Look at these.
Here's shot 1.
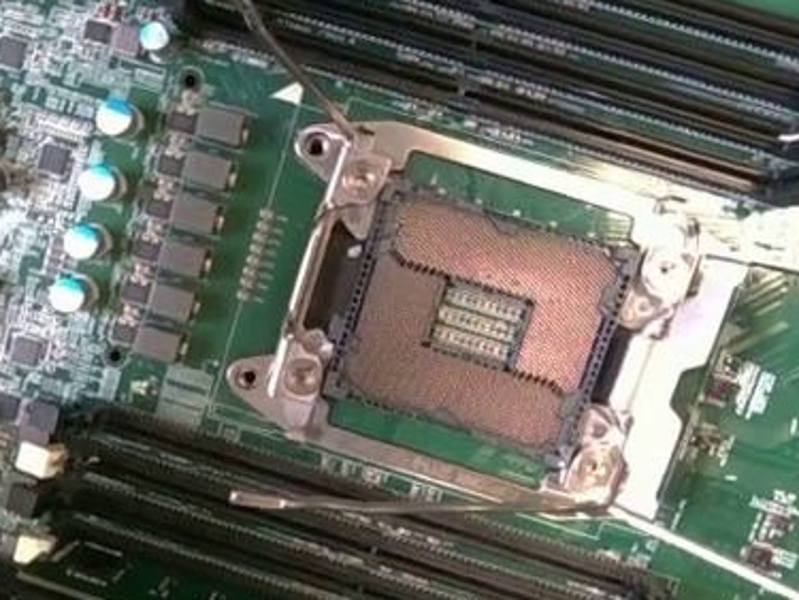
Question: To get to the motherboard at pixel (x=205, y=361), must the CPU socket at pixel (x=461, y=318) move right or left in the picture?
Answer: Left.

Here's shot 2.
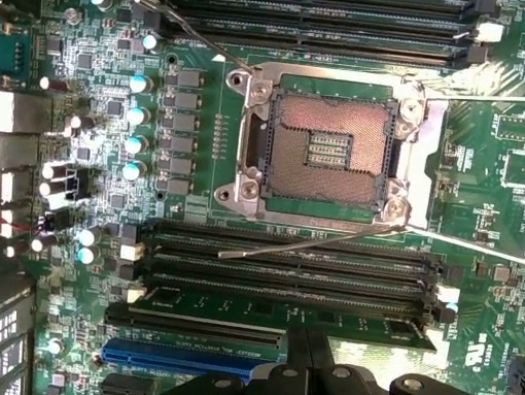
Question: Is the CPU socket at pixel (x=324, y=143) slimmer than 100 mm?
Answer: Yes.

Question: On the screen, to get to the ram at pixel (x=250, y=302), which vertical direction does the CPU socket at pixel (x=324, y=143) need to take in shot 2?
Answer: Down.

